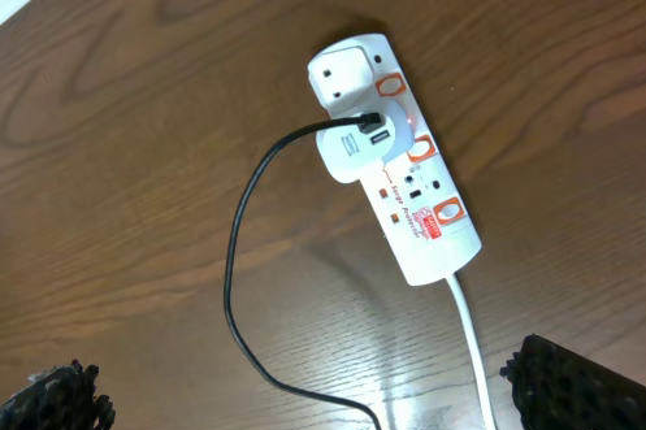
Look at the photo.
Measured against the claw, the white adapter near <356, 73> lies right.
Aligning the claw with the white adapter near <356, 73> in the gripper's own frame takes 5.2 centimetres right and 4.8 centimetres up.
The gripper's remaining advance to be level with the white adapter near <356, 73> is 27.8 centimetres.
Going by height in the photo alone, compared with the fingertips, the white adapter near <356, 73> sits higher.
